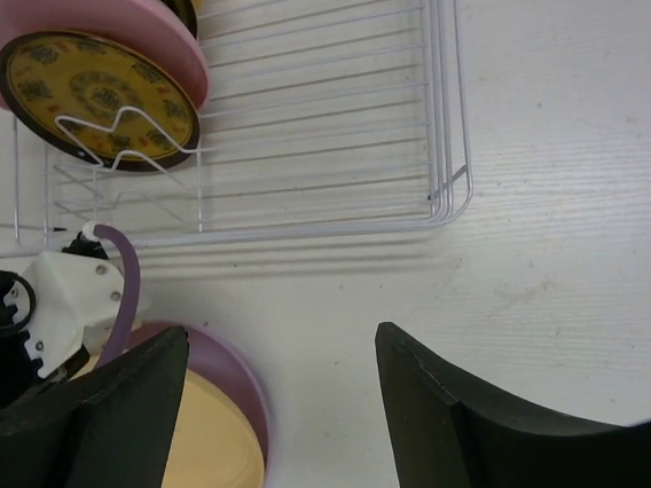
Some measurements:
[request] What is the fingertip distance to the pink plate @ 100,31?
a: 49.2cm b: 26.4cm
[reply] b
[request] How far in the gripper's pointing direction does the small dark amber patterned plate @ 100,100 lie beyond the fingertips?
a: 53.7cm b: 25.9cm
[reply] b
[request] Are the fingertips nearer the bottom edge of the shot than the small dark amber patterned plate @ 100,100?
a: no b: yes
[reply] b
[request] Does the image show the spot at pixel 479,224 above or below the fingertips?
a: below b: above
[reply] b
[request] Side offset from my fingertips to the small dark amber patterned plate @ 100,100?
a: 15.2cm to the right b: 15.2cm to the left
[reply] b
